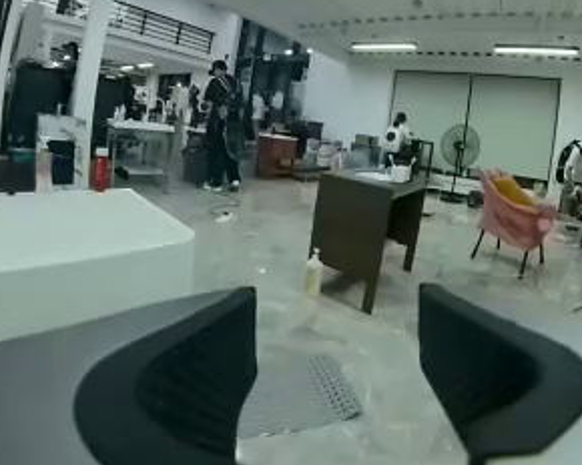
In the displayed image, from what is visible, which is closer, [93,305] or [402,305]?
[93,305]

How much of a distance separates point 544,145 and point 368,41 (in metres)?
3.655

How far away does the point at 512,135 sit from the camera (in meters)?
4.173

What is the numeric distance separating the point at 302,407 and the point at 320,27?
5.314 m

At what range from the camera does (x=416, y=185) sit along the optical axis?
1847 mm

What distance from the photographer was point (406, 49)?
4095 mm

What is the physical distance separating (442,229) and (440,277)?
1.463 m

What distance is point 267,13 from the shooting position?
159.40 inches

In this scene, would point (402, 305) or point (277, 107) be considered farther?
point (277, 107)

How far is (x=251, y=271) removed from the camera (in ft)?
7.099

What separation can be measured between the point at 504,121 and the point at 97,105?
614.6 cm

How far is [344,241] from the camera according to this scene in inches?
69.40

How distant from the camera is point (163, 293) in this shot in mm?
1102

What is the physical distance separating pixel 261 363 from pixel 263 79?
5.628 m

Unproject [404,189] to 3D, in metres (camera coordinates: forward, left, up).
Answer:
(1.646, -0.645, 0.229)

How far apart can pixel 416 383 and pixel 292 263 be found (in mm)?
1285

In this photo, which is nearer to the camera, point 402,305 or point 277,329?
point 277,329

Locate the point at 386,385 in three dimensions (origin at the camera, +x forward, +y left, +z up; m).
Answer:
(1.257, -0.377, -0.673)

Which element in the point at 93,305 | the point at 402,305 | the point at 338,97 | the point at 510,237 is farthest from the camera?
the point at 338,97

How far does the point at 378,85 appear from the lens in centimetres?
474.7

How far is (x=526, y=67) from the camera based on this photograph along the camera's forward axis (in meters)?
3.660

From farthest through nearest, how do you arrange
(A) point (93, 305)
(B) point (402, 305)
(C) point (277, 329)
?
1. (B) point (402, 305)
2. (C) point (277, 329)
3. (A) point (93, 305)

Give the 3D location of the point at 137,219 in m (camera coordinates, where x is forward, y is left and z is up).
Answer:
(1.206, 0.617, 0.030)
